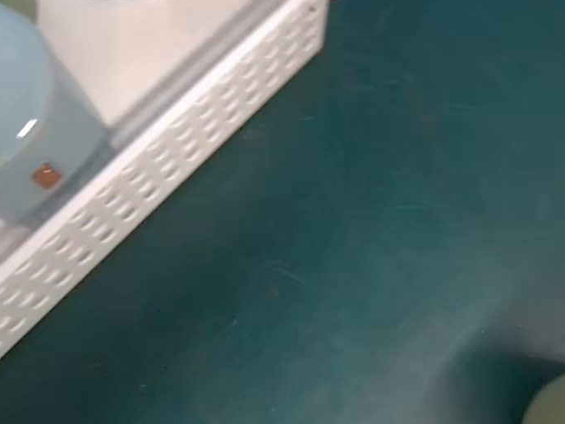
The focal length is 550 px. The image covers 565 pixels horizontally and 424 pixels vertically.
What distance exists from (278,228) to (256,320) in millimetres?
46

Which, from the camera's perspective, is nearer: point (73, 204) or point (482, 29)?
point (73, 204)

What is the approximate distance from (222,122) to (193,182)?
0.04 meters

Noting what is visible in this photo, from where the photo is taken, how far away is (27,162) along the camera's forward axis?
0.772ft

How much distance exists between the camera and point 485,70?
12.56 inches

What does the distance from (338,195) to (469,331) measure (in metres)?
0.10

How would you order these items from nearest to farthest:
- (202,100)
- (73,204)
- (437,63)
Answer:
(73,204)
(202,100)
(437,63)

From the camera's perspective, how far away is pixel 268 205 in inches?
12.09

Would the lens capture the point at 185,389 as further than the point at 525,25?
No

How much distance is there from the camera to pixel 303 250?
0.30 metres

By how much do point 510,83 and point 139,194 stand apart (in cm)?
21.9

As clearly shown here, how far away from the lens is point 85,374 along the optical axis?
0.959 ft

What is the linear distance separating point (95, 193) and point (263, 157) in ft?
0.35

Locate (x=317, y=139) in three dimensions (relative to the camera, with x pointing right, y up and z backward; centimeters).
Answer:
(2.0, 3.9, -31.4)

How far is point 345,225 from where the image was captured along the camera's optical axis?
0.30 metres

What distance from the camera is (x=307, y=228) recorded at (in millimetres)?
304

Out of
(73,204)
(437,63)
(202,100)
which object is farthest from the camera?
(437,63)

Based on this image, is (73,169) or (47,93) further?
(73,169)

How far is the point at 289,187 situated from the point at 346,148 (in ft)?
0.13

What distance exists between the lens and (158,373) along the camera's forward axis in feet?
0.95

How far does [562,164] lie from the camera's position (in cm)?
30.6

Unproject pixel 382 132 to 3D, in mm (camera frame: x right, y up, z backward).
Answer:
(58, 43, -313)

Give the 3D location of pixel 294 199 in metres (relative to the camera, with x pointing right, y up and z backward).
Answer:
(0.007, 0.007, -0.307)
